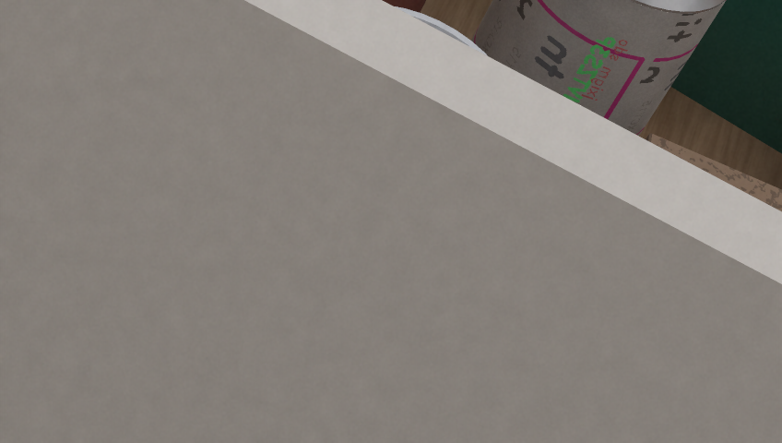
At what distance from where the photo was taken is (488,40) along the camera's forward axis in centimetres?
79.0

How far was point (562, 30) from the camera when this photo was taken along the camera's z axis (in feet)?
2.483

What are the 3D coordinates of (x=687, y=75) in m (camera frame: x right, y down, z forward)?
(0.124, -0.061, 0.888)

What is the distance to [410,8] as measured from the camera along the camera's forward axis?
2.643 ft

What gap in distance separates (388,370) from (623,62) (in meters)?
0.333

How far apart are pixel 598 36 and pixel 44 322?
0.329 m

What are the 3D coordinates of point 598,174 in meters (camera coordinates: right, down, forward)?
(0.040, -0.009, 0.404)

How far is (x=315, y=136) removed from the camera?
0.415 m

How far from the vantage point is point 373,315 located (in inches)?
17.33

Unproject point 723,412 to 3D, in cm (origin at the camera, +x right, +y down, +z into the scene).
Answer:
(6.7, 3.8, 42.7)

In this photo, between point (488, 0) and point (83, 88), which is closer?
point (83, 88)

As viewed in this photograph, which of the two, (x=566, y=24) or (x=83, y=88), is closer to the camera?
(x=83, y=88)

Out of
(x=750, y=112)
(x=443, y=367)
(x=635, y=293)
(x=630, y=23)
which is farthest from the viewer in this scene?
(x=750, y=112)

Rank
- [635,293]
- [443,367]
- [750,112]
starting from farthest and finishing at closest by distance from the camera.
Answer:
[750,112] → [443,367] → [635,293]

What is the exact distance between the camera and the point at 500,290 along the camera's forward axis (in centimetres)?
42.5

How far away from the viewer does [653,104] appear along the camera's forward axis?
0.789m

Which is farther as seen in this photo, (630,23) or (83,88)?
(630,23)

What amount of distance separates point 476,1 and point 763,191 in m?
0.161

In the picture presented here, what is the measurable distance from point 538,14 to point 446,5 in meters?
0.118

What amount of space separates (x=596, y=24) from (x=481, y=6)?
0.459ft

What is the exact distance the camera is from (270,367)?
45.9 centimetres

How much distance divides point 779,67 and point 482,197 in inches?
18.94

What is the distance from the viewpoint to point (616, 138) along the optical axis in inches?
16.29
